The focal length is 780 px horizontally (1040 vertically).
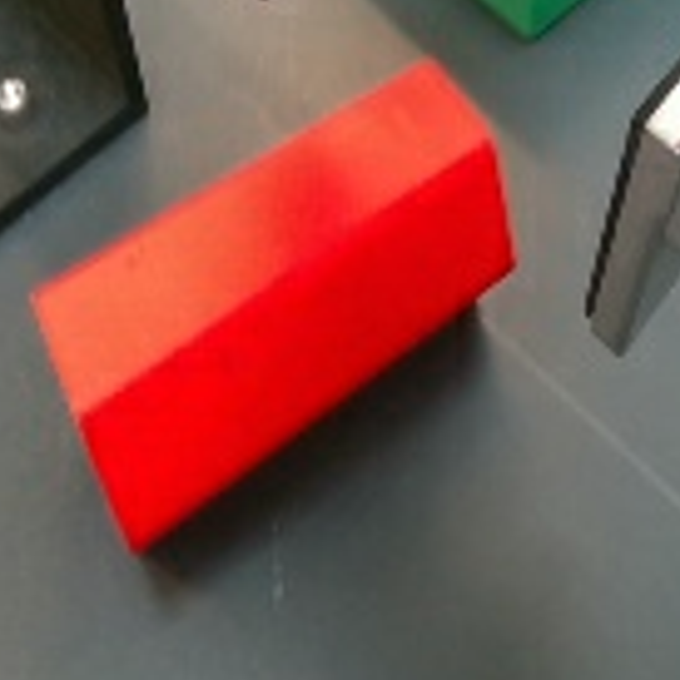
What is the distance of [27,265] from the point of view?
0.224 meters

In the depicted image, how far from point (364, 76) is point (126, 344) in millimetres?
127

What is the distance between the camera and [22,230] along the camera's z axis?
9.05 inches

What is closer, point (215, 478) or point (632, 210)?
point (632, 210)

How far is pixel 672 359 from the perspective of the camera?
0.200m

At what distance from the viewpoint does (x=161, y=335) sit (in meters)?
0.156

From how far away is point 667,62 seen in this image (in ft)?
0.820

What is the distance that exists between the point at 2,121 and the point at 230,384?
0.125 m

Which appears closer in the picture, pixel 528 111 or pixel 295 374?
pixel 295 374

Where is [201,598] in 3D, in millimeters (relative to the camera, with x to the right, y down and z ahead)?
(-31, 43, 180)

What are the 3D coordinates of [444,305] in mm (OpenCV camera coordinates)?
(25, -6, 180)

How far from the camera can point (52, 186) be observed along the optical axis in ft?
0.770

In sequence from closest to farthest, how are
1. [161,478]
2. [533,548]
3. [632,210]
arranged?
1. [632,210]
2. [161,478]
3. [533,548]

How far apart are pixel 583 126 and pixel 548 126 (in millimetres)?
11

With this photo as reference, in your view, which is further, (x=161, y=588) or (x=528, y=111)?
(x=528, y=111)

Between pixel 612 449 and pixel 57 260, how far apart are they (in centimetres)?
15.6

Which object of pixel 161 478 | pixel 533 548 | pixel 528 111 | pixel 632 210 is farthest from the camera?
pixel 528 111

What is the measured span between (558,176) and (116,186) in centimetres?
13.3

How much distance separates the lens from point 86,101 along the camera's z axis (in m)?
0.242

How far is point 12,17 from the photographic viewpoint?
26.1cm

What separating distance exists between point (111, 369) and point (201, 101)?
11.5 centimetres

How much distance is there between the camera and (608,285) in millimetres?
130

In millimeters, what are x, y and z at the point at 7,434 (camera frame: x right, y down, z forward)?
(-82, 17, 201)
